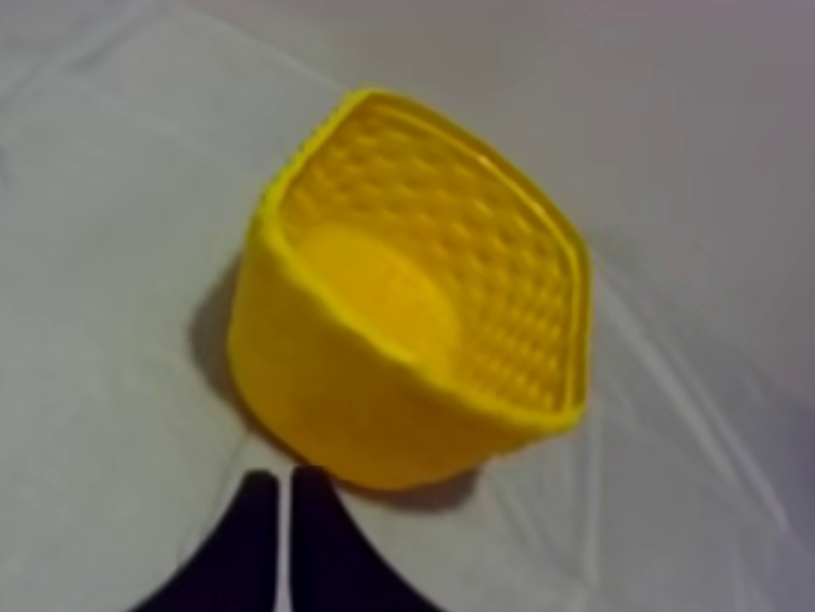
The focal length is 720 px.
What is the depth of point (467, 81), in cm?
59.6
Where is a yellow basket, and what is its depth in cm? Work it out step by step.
Location: (354, 371)
Edges: (268, 190), (546, 434)
Apparent size = √((546 - 268)² + (434 - 190)²) = 370 px
Physical size ≈ 15.9 cm
Depth = focal length · physical size / apparent size = 720 · 15.9 / 370 = 30.9 cm
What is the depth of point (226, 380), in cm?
36.7
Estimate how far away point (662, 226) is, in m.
0.625
